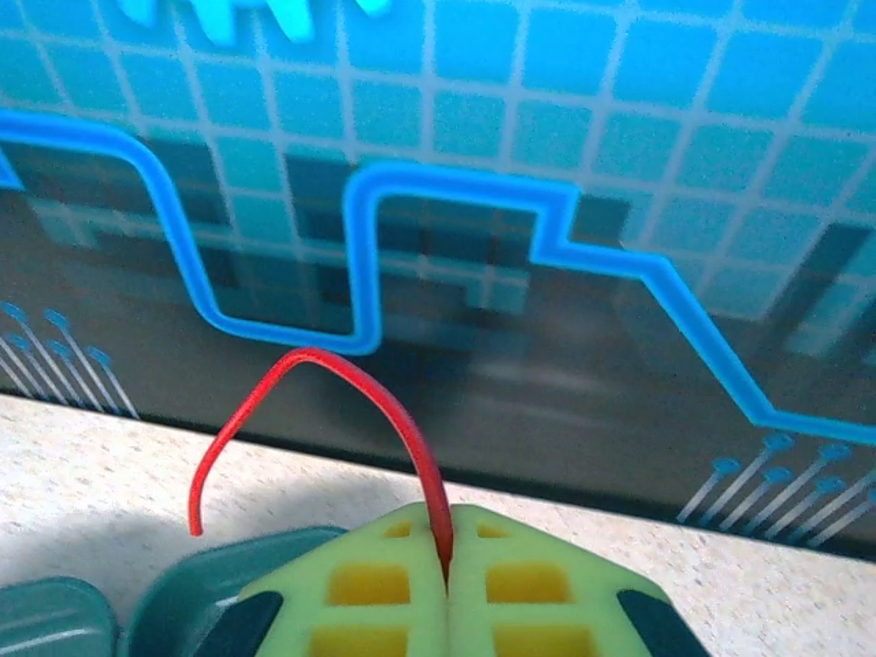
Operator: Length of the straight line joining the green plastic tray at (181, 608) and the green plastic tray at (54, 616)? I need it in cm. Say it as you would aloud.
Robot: nine centimetres
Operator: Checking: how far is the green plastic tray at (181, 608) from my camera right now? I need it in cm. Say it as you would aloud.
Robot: thirty-six centimetres
